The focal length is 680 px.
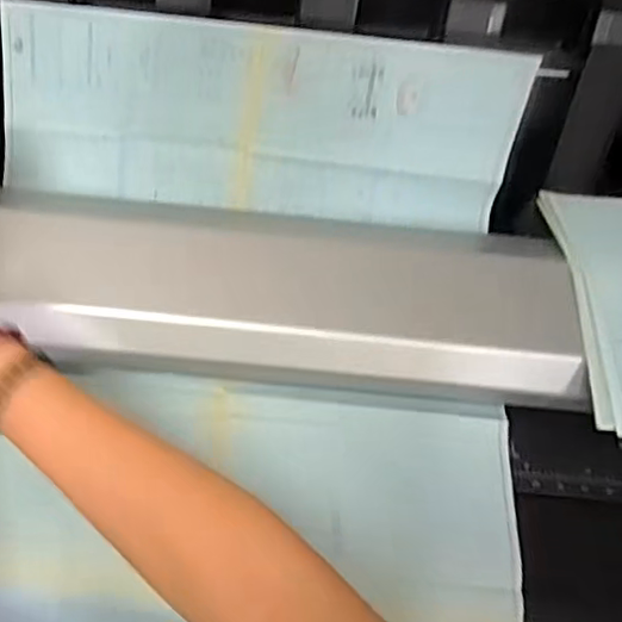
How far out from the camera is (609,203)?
0.81 meters

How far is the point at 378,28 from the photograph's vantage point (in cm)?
86.0

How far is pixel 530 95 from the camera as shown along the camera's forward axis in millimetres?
869

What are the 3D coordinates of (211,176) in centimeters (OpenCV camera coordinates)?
(-12.4, -15.8, 82.8)

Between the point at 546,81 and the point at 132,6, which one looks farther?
the point at 546,81

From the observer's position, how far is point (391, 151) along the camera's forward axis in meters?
0.85

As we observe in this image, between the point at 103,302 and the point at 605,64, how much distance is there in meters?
0.60

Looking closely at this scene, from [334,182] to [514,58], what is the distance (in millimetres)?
222

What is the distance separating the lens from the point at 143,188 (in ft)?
2.68

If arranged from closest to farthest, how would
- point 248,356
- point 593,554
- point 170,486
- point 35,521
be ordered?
1. point 170,486
2. point 35,521
3. point 248,356
4. point 593,554

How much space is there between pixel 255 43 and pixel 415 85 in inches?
7.26

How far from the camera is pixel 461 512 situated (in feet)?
2.25

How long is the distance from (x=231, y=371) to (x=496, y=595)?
0.34m

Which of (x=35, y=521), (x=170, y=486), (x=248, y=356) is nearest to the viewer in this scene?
(x=170, y=486)

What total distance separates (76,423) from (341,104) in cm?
55.1

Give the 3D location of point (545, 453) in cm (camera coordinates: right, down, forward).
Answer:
(23.0, 14.9, 75.0)

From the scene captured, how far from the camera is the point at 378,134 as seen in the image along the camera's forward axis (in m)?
0.84

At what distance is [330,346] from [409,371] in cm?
8.2

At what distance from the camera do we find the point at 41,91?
761mm

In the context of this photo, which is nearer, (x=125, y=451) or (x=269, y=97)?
(x=125, y=451)

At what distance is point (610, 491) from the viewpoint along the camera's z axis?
0.75 meters

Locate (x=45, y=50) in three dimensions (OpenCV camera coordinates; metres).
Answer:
(-0.298, -0.290, 0.746)
